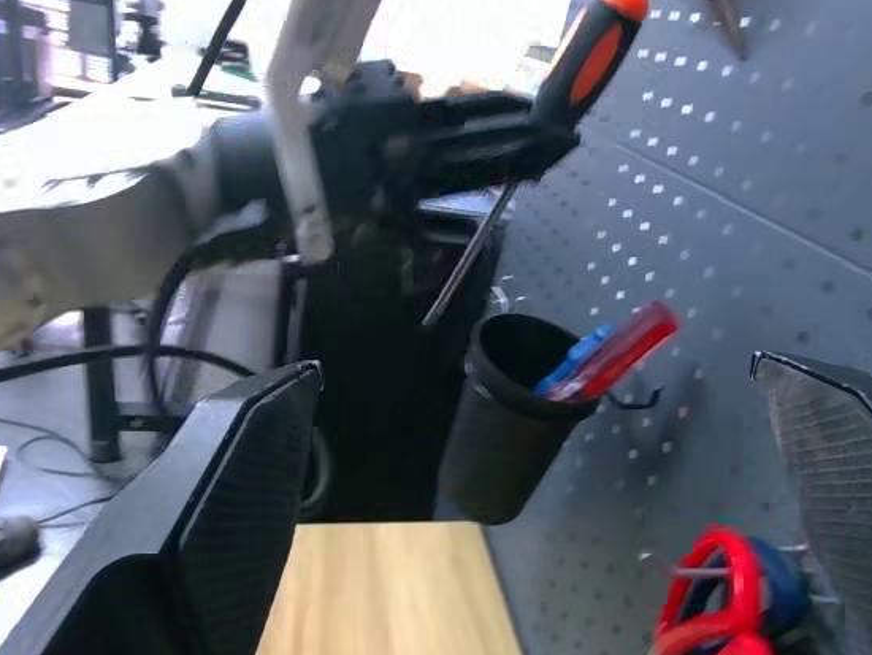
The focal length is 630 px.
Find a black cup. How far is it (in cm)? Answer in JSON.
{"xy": [506, 413], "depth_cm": 35.7}
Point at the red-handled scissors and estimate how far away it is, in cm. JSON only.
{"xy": [730, 609], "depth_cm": 23.9}
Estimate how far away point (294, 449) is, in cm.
9.2
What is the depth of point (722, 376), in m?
0.306
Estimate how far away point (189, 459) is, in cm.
7.1
